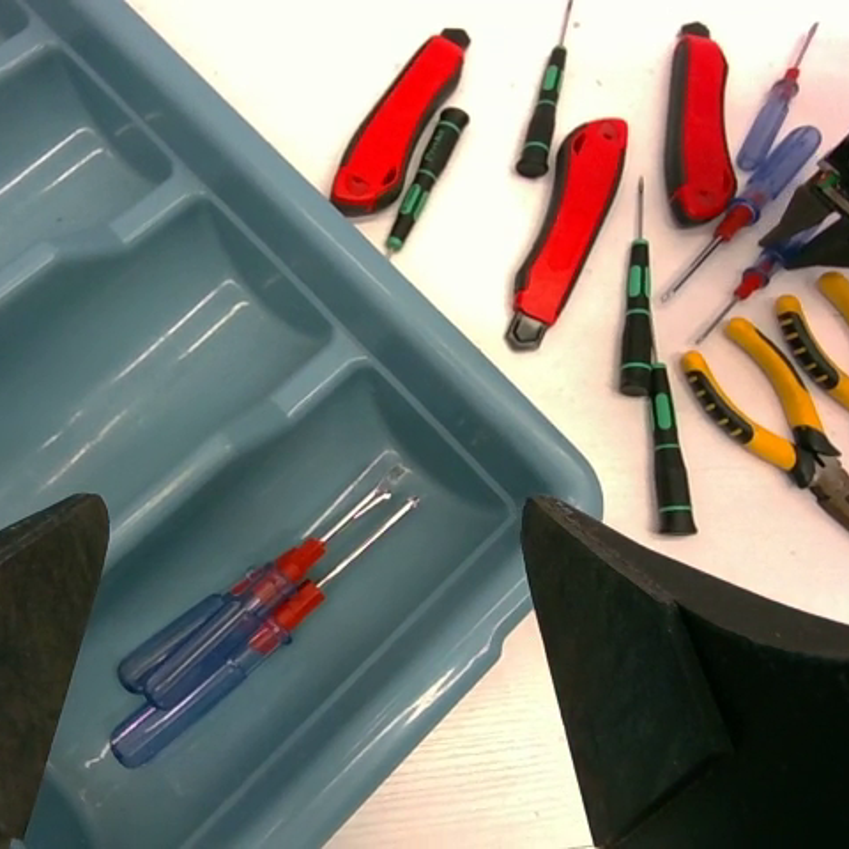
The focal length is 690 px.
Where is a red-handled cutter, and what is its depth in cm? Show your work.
Location: (591, 154)
Edge pixels: (542, 225), (592, 242)
Apparent span = √((592 − 542)² + (242 − 225)²) = 53 px
Actual span ≈ 3.0 cm
Distance from the camera = focal length × actual span ÷ apparent span = 690 × 3.0 ÷ 53 = 39.1 cm
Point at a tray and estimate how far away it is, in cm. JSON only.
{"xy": [57, 282], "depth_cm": 31.5}
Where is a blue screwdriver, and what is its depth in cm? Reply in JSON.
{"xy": [151, 726], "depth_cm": 31.4}
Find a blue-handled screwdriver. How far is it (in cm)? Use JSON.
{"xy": [796, 149], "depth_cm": 42.9}
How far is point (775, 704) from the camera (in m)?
0.063
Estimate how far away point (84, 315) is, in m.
0.341
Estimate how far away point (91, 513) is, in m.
0.143
